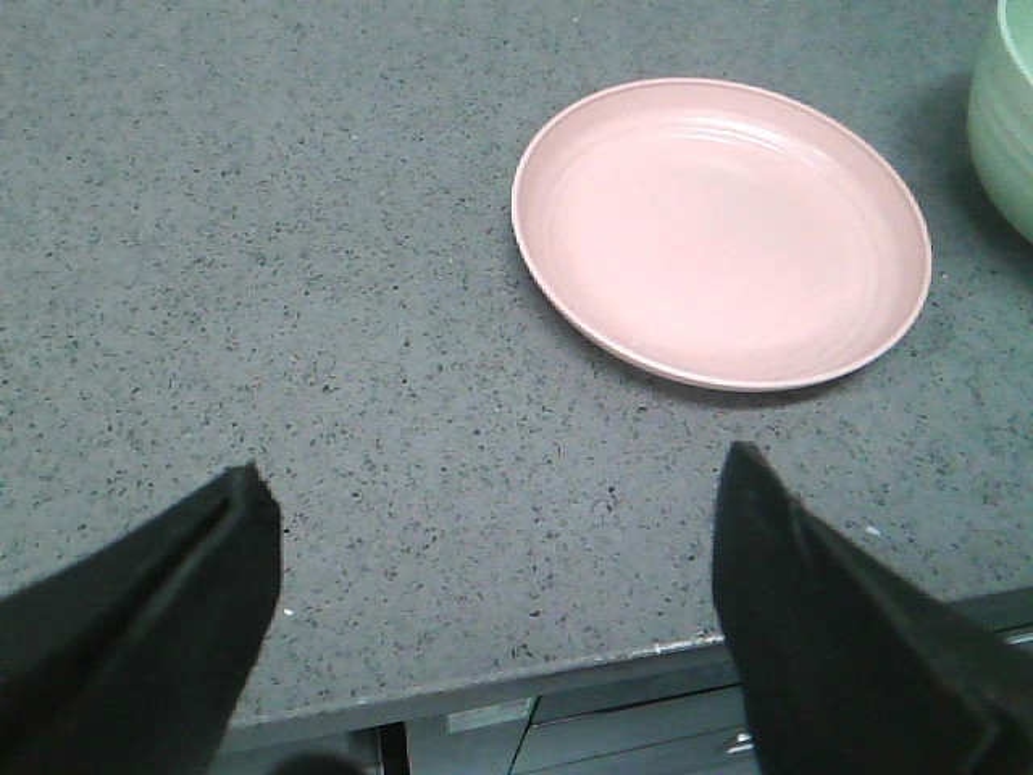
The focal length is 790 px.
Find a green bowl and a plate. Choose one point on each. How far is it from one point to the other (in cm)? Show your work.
Green bowl: pixel (1003, 84), depth ≈ 34.9 cm
Plate: pixel (712, 226), depth ≈ 40.3 cm
Gap across the image ≈ 12.5 cm
Depth gap = 40.3 − 34.9 = 5.4 cm
Straight-line distance = √(gap across the image² + depth gap²) = √(12.5² + 5.4²) = 13.6 cm
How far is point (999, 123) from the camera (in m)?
0.358
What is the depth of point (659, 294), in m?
0.376
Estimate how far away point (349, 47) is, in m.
0.478
